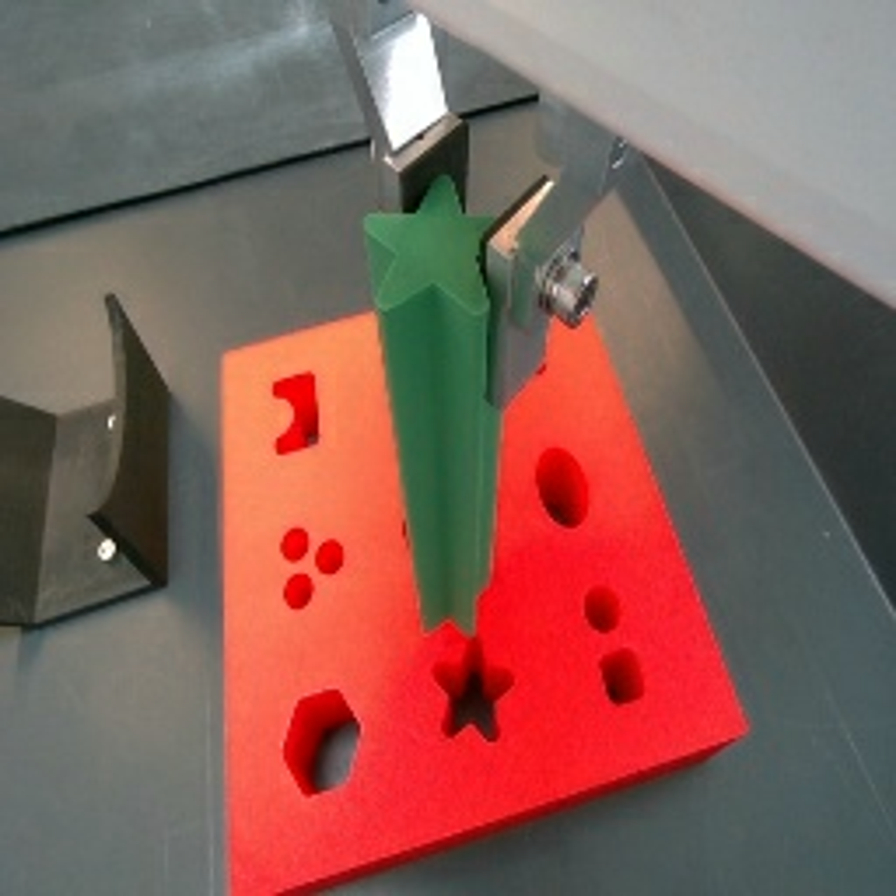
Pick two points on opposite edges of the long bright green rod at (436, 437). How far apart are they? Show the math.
Physical span ≈ 14.9 cm
Opposite edges: (427, 191), (443, 621)
Span in the image = √((443 - 427)² + (621 - 191)²) = 430 px
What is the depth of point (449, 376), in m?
0.14
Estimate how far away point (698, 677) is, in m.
0.25
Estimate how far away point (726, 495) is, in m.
0.34
